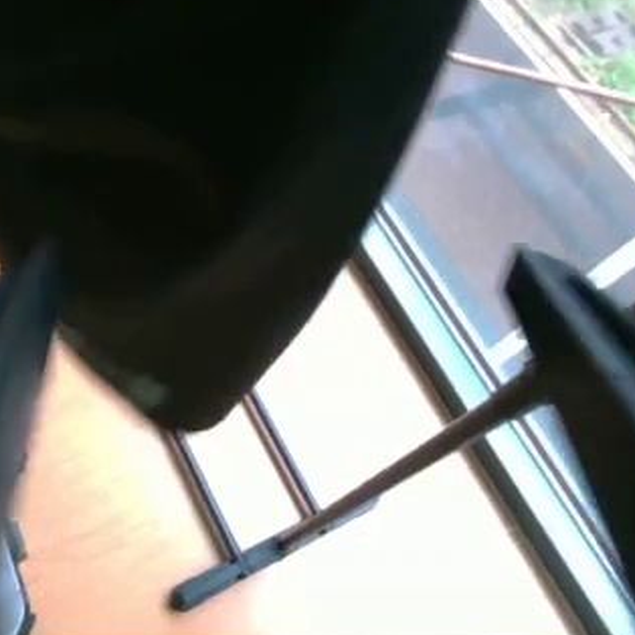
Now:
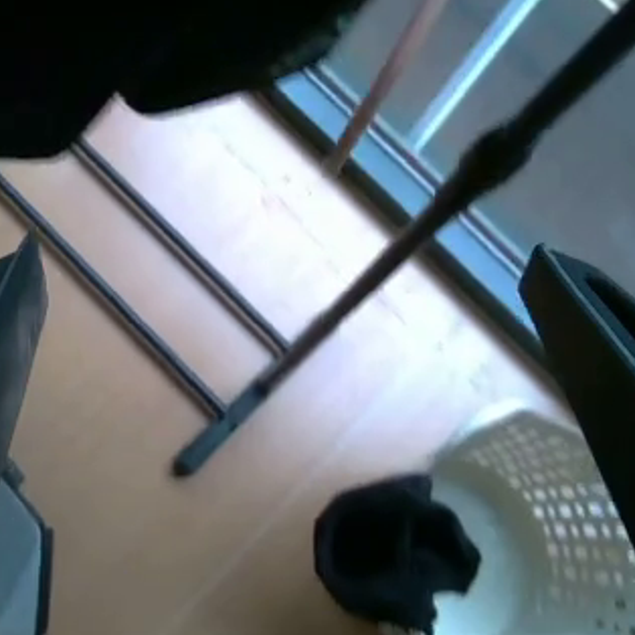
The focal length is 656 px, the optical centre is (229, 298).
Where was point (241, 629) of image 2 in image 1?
out of view
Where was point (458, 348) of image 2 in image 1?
[496, 573]
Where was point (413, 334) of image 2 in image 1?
[452, 543]
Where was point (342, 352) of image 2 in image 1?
[374, 538]
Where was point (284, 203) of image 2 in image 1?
[355, 372]
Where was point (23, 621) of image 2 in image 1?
out of view
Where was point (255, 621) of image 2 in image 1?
out of view
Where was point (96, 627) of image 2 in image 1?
out of view
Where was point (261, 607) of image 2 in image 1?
out of view
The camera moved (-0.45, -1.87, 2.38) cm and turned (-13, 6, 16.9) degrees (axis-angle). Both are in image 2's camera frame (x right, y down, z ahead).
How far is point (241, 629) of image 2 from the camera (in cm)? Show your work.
In image 1: out of view, so can't triangulate
Depth by eye ≈ 98.5 cm
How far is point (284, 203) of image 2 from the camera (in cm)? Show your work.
In image 1: (355, 372)
Lens distortion: small
Without the rotation = (355, 372) rotated by (13, -6, -16.9) degrees = (280, 195)
Parallax in y = 195 - 203 = -8 px, too small to triangulate
Depth by eye ≈ 122.6 cm
